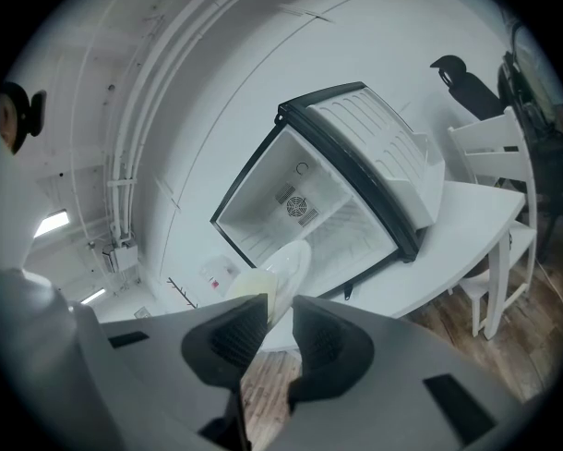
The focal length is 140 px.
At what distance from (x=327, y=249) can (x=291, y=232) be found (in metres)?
0.170

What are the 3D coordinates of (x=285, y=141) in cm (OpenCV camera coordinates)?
(1.1, -22.0, 33.5)

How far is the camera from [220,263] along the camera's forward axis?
137.8 centimetres

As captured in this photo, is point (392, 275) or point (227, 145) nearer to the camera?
point (392, 275)

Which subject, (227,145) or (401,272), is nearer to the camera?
(401,272)

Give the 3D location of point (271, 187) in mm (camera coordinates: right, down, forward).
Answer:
(-40, -158, 561)

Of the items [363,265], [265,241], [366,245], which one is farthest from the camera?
[265,241]

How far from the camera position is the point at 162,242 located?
187.5 cm

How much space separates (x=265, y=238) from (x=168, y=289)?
3.291 meters

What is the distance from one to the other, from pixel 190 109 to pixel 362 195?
1813 mm

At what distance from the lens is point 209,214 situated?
4.344ft

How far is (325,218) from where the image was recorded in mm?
372

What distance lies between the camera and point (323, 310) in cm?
7.7

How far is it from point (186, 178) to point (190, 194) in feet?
0.590

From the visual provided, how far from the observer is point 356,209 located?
479 millimetres

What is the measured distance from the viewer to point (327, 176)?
0.482m

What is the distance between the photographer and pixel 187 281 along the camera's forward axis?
6.272 ft

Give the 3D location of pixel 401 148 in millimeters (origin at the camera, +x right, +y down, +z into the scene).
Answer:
(343, -222, 297)

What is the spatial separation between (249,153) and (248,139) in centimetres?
12.0

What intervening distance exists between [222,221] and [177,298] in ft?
10.312

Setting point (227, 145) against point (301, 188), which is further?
point (227, 145)

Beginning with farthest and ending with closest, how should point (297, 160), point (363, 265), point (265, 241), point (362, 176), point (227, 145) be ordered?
point (227, 145)
point (265, 241)
point (297, 160)
point (363, 265)
point (362, 176)

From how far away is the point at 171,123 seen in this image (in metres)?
1.195
